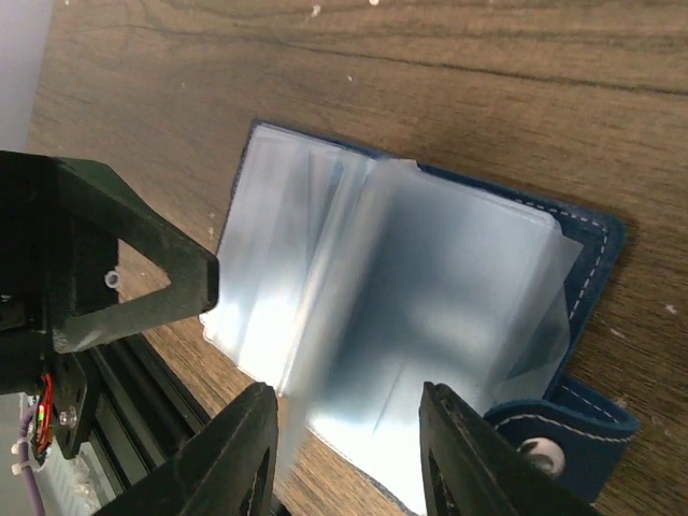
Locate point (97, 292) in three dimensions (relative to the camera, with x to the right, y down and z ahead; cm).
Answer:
(-8.4, 1.2, 14.3)

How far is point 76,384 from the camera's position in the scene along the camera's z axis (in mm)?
296

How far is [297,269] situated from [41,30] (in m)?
0.572

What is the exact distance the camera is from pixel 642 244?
0.100m

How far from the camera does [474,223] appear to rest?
116 millimetres

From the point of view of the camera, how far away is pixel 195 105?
0.242 m

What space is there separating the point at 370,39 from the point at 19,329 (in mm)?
171

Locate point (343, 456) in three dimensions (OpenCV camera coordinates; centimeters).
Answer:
(0.1, 6.7, 14.2)

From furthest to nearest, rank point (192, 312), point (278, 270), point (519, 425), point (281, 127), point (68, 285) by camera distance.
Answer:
point (281, 127) > point (278, 270) > point (68, 285) > point (192, 312) > point (519, 425)

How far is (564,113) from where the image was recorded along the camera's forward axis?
0.113 meters

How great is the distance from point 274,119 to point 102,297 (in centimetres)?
10.5

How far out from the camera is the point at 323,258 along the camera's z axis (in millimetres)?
152

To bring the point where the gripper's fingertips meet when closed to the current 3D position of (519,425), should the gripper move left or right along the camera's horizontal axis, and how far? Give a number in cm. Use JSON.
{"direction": "right", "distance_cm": 3.4}

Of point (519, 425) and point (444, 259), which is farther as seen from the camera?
point (444, 259)

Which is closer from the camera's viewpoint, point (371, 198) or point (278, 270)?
point (371, 198)

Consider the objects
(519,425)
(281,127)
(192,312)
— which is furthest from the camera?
(281,127)

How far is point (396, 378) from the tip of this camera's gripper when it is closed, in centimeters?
3.8

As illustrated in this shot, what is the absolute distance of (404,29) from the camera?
15.0 cm

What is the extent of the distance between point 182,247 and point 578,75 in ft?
0.381

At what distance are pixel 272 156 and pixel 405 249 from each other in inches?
2.94

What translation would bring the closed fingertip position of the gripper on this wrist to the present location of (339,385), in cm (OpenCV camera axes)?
(-0.3, 0.9, 4.9)

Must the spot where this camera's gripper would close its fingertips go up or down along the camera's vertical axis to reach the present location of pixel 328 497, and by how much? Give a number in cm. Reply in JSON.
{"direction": "down", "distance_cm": 5.5}

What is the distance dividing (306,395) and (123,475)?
0.186 m

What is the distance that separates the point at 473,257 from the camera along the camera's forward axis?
0.116 meters

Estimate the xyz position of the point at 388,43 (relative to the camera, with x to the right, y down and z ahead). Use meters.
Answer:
(0.017, -0.079, 0.154)

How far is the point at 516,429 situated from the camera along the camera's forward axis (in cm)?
8.3

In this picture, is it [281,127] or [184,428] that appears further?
[184,428]
